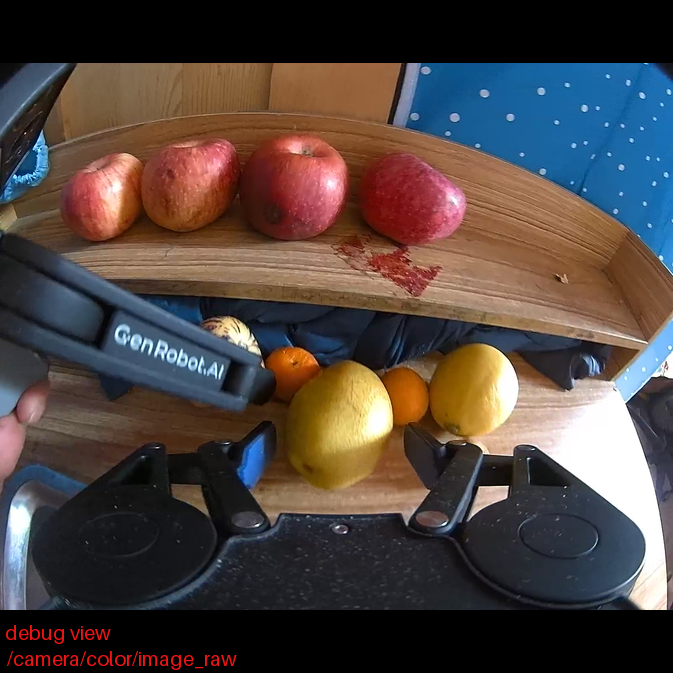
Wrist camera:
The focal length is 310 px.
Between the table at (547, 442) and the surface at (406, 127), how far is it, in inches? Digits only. 10.3
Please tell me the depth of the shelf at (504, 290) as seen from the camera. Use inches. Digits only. 7.5
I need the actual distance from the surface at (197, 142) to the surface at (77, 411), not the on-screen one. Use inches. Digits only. 7.6
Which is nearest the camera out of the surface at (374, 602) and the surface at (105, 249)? surface at (374, 602)
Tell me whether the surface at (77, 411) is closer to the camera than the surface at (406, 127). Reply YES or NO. YES
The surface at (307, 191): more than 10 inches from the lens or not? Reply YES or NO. NO
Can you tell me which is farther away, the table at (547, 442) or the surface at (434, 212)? table at (547, 442)
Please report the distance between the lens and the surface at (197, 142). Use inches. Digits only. 5.8
